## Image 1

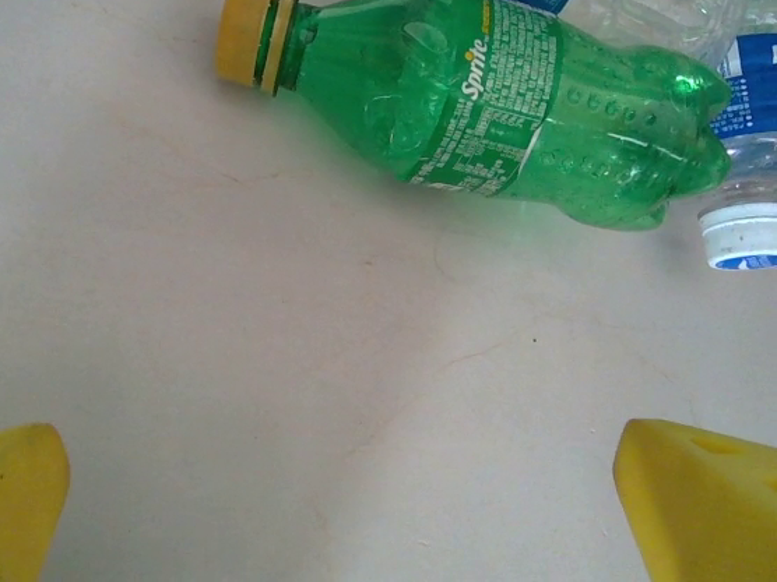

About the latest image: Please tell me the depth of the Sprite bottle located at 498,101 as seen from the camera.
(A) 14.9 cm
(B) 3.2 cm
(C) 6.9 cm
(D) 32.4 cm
A
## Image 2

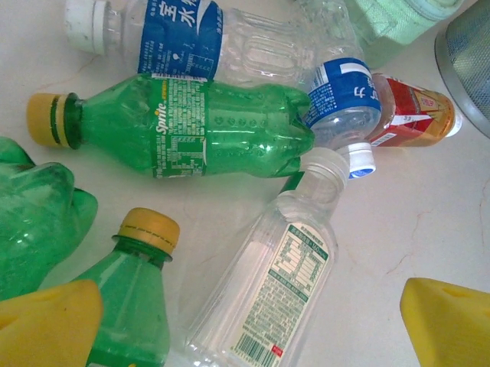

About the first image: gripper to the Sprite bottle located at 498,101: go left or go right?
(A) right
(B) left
A
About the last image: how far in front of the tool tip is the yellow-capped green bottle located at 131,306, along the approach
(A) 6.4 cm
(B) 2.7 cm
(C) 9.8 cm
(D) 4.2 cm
B
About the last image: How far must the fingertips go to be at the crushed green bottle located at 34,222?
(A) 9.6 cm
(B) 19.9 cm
A
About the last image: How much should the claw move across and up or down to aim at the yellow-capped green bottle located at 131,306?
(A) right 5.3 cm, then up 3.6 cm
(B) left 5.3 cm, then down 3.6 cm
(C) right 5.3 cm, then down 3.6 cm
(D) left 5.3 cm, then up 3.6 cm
B
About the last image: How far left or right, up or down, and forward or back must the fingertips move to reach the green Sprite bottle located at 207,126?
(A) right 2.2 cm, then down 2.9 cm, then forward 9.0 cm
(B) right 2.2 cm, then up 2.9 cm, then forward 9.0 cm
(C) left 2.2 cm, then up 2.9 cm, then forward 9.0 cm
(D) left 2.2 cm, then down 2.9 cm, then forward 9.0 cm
C
